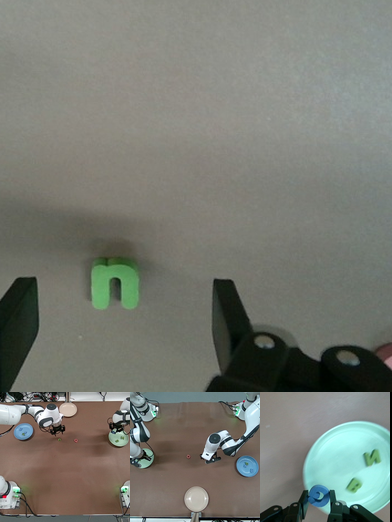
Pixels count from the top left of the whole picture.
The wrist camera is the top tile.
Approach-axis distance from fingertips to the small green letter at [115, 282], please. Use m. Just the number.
0.052
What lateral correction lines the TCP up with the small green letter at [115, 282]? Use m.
left by 0.008
